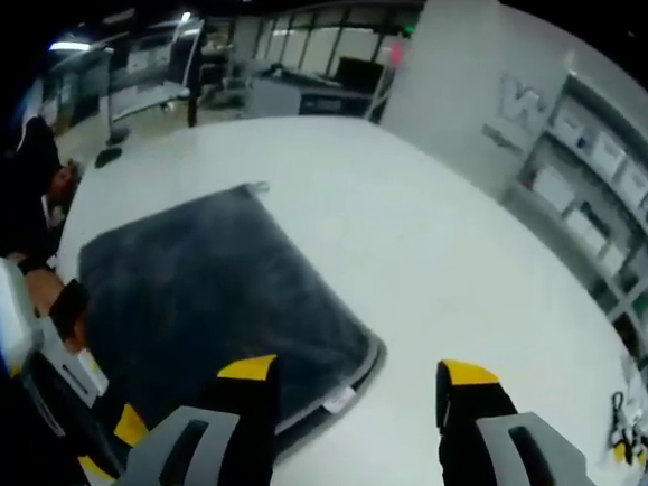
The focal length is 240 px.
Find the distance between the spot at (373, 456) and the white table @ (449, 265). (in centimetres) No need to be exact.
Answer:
32 cm.
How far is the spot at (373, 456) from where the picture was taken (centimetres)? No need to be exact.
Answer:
15 cm.
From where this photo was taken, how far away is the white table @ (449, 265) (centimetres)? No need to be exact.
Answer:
37 cm.
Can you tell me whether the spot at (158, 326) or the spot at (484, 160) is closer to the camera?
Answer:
The spot at (158, 326).
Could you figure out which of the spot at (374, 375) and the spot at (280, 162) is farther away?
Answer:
The spot at (280, 162).
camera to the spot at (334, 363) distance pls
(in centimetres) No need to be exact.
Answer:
21 cm.
